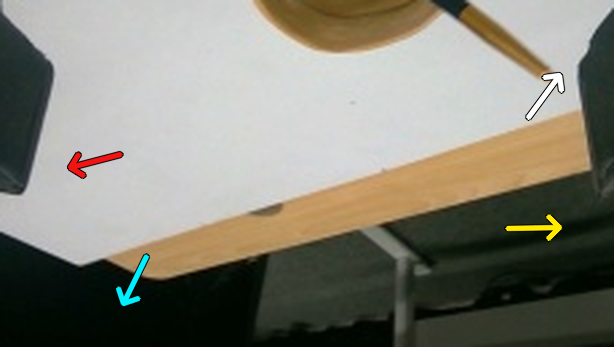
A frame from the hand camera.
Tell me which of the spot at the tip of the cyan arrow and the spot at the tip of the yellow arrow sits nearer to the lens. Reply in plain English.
The spot at the tip of the cyan arrow is nearer the lens.
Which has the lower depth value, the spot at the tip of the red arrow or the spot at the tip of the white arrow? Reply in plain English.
The spot at the tip of the white arrow, by the look of it.
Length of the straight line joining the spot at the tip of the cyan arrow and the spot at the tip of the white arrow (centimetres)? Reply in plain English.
115.6 cm
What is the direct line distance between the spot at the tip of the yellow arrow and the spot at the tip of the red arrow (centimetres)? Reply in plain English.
About 161.9 cm.
